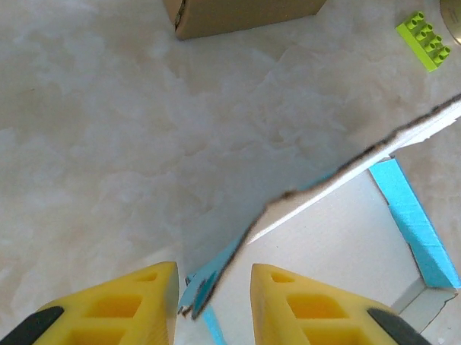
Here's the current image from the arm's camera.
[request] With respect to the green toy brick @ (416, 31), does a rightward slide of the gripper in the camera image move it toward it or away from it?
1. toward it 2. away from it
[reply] 1. toward it
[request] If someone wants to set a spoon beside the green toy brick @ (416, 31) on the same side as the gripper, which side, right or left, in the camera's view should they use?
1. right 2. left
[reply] 2. left
